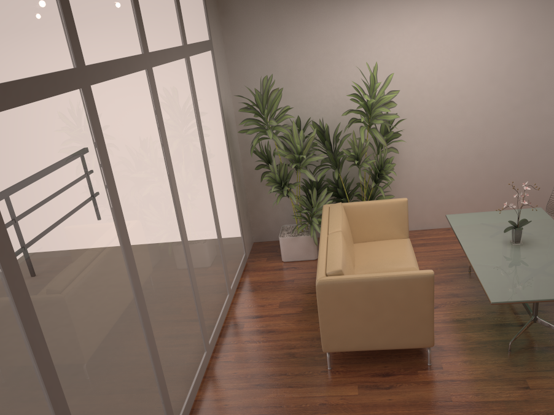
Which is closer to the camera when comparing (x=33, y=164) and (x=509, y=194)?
(x=33, y=164)

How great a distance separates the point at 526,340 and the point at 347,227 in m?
1.80

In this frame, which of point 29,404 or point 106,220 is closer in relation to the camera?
point 29,404

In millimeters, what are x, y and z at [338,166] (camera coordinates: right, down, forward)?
(686, -454, 6078)

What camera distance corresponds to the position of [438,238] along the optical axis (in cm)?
643

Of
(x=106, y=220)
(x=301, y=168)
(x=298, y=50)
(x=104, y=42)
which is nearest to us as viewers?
(x=106, y=220)

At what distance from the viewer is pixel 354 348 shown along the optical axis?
413 centimetres

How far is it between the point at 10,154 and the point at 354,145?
400cm

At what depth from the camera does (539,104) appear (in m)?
6.13

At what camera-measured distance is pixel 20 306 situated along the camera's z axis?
2.09 metres

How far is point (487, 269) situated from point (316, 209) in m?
2.15

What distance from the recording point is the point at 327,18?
6.09m

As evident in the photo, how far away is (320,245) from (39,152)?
2.69 meters

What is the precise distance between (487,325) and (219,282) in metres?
2.44

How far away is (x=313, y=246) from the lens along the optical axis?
622cm

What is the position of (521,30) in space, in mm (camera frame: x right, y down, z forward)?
(2595, -1865, 5920)

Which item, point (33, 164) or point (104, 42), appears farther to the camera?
point (104, 42)

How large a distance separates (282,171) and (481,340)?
2671mm

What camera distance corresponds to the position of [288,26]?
20.2ft

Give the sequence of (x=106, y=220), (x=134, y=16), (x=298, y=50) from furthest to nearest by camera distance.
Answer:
(x=298, y=50) → (x=134, y=16) → (x=106, y=220)

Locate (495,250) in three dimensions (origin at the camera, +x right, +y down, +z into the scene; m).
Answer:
(1.88, 0.37, 4.64)

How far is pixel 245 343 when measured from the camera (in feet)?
15.6

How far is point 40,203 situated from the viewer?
233 centimetres
